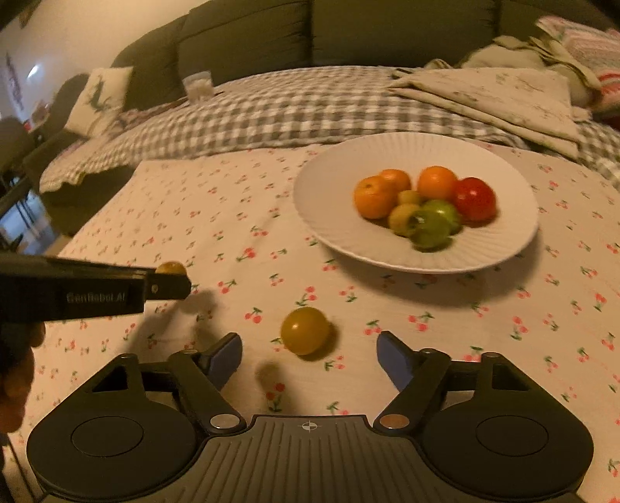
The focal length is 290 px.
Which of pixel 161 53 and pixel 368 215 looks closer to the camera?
pixel 368 215

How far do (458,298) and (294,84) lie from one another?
542mm

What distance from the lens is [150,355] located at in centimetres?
19.5

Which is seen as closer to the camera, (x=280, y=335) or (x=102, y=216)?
(x=280, y=335)

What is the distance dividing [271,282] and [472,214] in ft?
0.557

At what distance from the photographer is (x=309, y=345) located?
0.167 m

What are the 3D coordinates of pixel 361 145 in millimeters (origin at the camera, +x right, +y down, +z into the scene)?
(56, -134, 295)

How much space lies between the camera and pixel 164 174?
462mm

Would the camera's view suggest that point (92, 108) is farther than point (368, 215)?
Yes

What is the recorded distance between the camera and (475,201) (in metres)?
0.193

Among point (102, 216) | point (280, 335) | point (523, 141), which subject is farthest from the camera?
point (102, 216)

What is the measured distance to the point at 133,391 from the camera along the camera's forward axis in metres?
0.061

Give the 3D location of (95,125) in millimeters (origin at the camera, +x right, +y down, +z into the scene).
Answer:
(-1013, -671, 952)

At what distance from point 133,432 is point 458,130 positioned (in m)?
0.418

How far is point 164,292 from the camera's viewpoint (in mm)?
169

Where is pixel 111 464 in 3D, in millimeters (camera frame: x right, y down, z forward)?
(-38, 38, 35)

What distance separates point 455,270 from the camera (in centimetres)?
15.1

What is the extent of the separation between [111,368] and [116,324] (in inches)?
7.92

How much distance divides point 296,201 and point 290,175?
0.429 ft

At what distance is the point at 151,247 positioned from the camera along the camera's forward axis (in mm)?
303

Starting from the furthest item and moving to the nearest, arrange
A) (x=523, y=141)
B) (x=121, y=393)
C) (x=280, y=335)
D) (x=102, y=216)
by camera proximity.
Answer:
(x=102, y=216) → (x=523, y=141) → (x=280, y=335) → (x=121, y=393)

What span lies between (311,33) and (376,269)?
0.932 meters

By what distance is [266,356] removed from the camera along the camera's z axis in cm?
18.2
